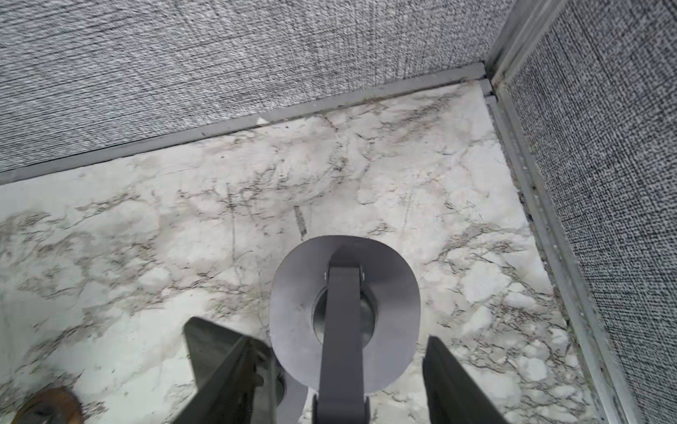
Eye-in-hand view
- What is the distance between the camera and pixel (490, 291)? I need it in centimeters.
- About 32.9 cm
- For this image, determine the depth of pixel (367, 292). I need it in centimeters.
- About 15.8 cm
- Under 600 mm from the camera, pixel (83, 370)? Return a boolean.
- True
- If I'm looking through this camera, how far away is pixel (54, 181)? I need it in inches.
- About 16.9 in
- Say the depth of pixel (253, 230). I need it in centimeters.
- About 37.8 cm
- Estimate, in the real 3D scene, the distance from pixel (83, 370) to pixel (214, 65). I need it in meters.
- About 0.392 m
